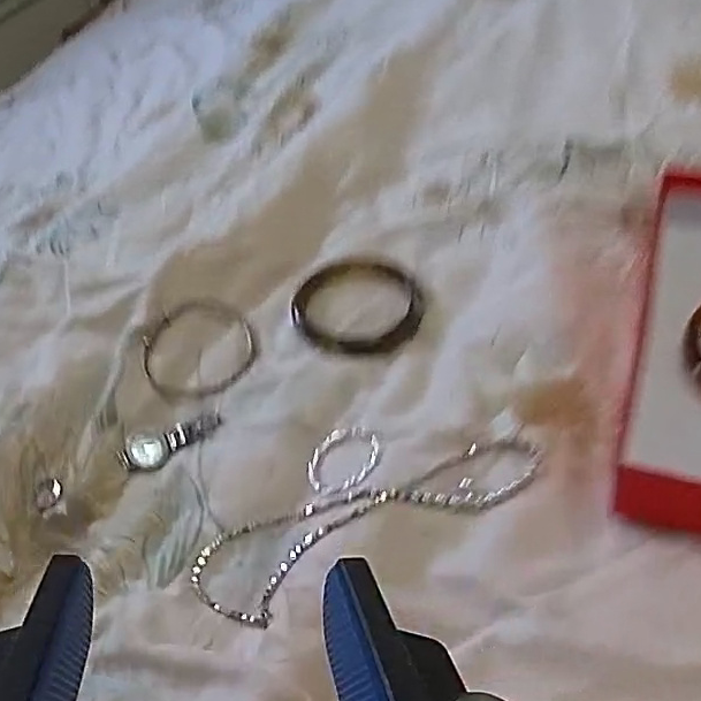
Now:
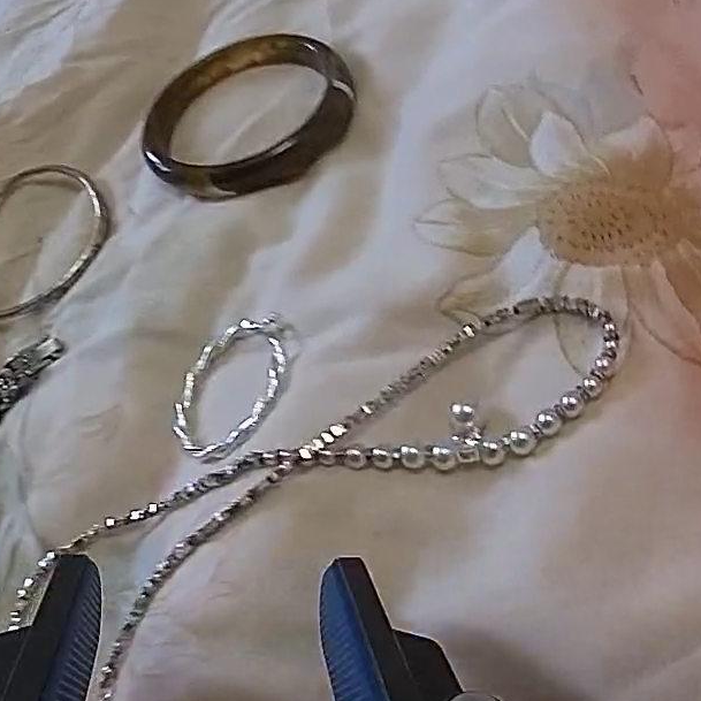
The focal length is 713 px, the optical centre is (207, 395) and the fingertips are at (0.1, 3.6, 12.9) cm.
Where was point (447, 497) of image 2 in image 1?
[453, 521]
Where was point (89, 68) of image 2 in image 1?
[247, 239]
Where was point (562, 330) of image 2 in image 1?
[515, 455]
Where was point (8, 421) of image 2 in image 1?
[181, 458]
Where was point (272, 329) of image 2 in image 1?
[369, 434]
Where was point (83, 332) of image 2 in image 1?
[242, 414]
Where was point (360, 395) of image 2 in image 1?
[418, 471]
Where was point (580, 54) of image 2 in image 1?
[550, 322]
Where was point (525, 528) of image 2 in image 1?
[487, 537]
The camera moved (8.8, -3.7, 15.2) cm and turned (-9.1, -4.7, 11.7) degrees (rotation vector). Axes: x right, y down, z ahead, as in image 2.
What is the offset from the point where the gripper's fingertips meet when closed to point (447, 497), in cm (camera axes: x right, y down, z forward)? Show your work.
In image 1: (453, 521)
Lens distortion: large, but it has little effect on this depth
Corrected for the turn = (453, 521) rotated by (9.1, 4.7, -11.7) degrees = (527, 350)
Shift in y = 350 - 497 = -147 px
Pixels from centre = 350 - 395 = -45 px
Depth = (focal length * move down - pixels from centre * move ahead) / shift = (713 * (-3.7) - (-45) * 15.2) / (-147) = (-2638.1 - (-684)) / (-147) = -1954.1 / (-147) = 13.3 cm
Right of the camera ≈ 4.7 cm
Down from the camera ≈ 2.0 cm
Offset = (right, down, depth) - fingertips = (4.7, 2.0, 13.3) - (0.1, 3.6, 12.9) = (4.6, -1.6, 0.4) cm
Is that point where the fingertips would close? maybe
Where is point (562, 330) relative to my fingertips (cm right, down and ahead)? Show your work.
In image 1: (515, 455)
Lens distortion: too large to triangulate
Estimated depth ≈ 13.2 cm
Right of the camera ≈ 7.2 cm
Down from the camera ≈ -1.3 cm
Offset = (right, down, depth) - fingertips = (7.2, -1.3, 13.2) - (0.1, 3.6, 12.9) = (7.1, -4.9, 0.3) cm
Is that point where the fingertips would close? no
